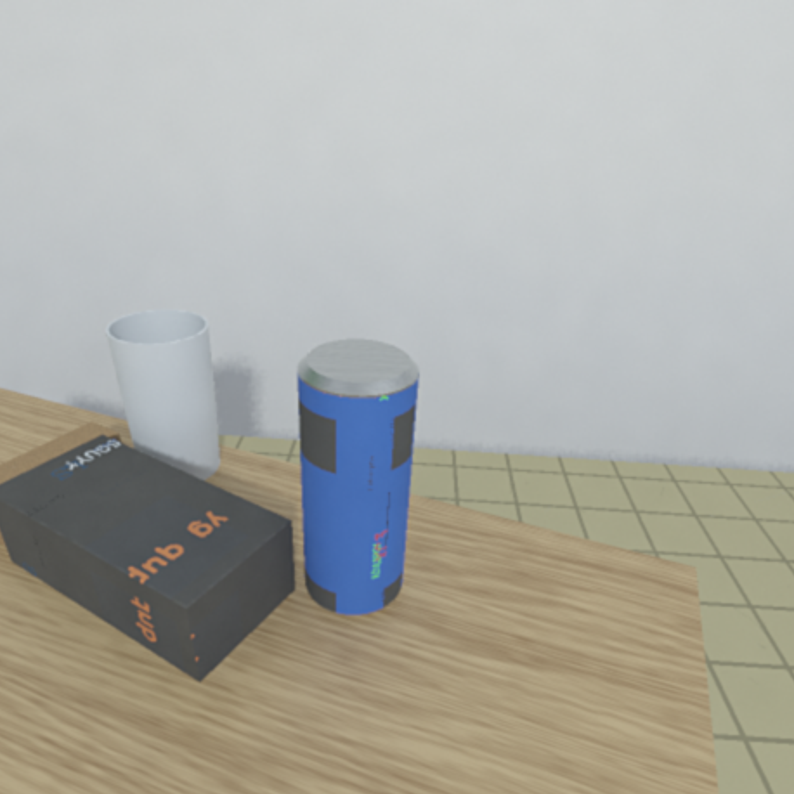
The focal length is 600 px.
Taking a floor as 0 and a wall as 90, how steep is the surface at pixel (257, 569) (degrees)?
90
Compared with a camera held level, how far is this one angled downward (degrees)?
28
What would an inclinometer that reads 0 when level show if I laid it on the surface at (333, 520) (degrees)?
90
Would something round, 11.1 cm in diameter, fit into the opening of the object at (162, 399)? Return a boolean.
false
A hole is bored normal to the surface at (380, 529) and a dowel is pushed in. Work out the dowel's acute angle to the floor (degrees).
0
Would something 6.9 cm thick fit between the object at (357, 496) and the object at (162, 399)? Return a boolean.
true
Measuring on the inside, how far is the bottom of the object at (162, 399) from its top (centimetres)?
9.5
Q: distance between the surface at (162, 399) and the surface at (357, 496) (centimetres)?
16.1
